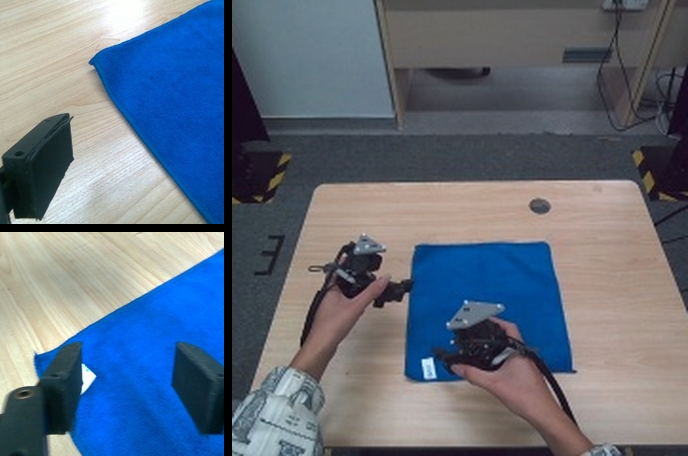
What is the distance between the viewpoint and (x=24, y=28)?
249mm

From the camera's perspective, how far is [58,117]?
0.096 m

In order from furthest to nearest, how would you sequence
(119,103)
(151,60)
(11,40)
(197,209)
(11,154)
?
1. (11,40)
2. (151,60)
3. (119,103)
4. (197,209)
5. (11,154)

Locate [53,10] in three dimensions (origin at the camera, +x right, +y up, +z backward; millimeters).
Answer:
(-74, 129, -265)

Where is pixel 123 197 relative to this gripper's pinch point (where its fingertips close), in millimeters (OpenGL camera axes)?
(-11, -58, -43)

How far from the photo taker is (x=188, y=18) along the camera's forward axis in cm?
25.0

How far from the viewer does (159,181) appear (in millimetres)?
160

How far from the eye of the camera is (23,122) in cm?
18.9

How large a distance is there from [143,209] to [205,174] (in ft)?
0.190

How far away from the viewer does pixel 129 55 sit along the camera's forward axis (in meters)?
0.218

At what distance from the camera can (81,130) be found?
0.602ft

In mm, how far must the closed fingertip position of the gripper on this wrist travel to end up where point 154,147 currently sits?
65

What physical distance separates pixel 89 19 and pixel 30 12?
0.245 ft

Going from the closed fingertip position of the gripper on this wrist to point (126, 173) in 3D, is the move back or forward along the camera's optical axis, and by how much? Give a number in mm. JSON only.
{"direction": "forward", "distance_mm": 52}

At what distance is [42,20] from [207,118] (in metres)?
0.224

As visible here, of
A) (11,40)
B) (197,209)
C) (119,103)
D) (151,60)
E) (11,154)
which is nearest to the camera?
(11,154)

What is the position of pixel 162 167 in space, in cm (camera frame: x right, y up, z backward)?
(4.2, -4.6, -16.5)

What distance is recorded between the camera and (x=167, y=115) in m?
0.186

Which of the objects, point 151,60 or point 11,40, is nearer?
point 151,60

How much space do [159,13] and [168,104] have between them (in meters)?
0.140

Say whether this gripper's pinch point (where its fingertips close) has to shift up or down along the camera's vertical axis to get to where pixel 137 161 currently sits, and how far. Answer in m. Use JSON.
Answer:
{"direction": "down", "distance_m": 0.033}

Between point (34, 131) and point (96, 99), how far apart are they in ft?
0.388

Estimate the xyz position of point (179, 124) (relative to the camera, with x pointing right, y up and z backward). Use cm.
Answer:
(6.2, -1.2, -18.1)

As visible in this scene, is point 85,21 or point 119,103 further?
point 85,21

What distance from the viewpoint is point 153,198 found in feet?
0.505

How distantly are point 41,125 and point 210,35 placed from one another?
23.1cm
